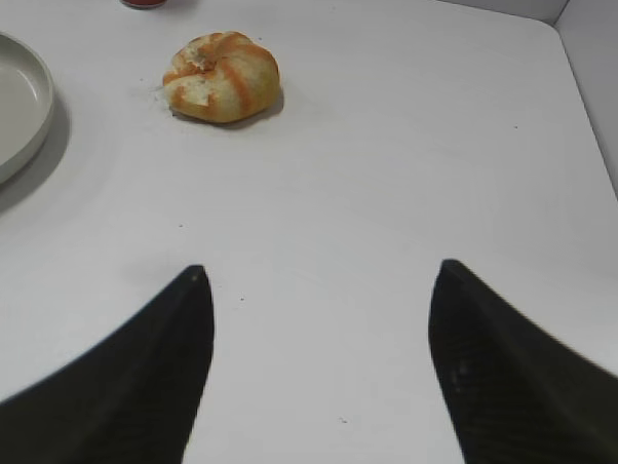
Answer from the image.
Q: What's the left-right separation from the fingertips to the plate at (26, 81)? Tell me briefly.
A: About 253 mm left, I think.
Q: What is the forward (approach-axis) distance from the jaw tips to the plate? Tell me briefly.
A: 350 mm forward.
